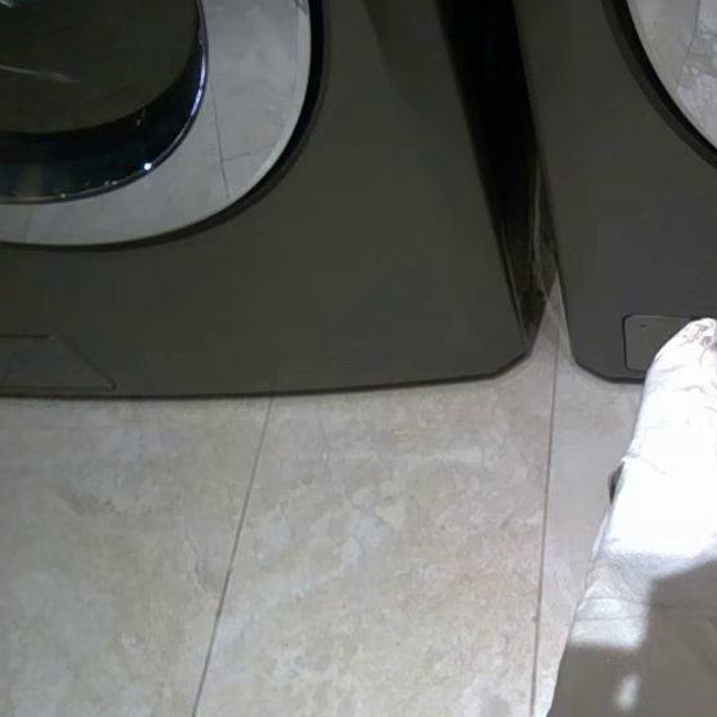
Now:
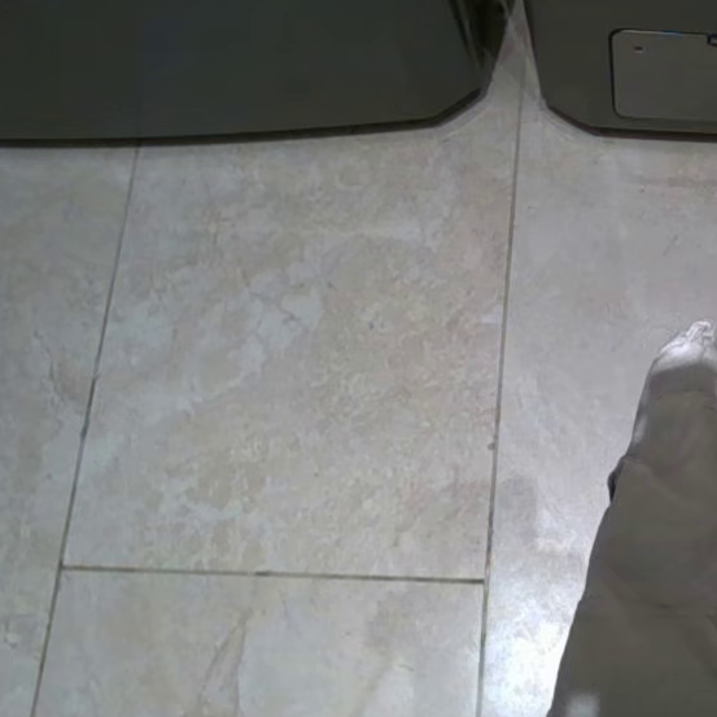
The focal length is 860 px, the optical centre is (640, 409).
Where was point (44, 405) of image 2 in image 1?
[189, 592]
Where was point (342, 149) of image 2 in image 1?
[424, 396]
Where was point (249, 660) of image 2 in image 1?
out of view
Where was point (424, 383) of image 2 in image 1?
[483, 570]
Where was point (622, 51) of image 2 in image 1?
[631, 328]
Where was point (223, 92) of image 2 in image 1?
[345, 360]
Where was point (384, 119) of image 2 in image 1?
[457, 375]
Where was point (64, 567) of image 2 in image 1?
out of view
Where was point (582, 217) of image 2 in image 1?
[603, 442]
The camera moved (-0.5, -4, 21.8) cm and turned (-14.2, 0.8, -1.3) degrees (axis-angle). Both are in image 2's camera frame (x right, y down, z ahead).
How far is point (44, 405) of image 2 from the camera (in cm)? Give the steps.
In image 1: (189, 592)
Lens distortion: small
Without the rotation = (189, 592) rotated by (14.2, -0.8, 1.3) degrees = (181, 366)
Disparity in x = 181 − 44 = 137 px
Pixels from centre = 181 − 640 = -459 px
Depth = (focal length × move right − pixels from centre × move ahead) / disparity = (860 × (-0.5) − (-459) × 21.8) / 137 = (-430 − (-10006.2)) / 137 = 9576.2 / 137 = 69.9 cm
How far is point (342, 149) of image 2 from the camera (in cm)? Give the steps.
In image 1: (424, 396)
Lens distortion: small
Without the rotation = (424, 396) rotated by (14.2, -0.8, 1.3) degrees = (406, 172)
Disparity in x = 406 − 342 = 64 px
Pixels from centre = 406 − 640 = -234 px
Depth = (focal length × move right − pixels from centre × move ahead) / disparity = (860 × (-0.5) − (-234) × 21.8) / 64 = (-430 − (-5101.2)) / 64 = 4671.2 / 64 = 73.0 cm
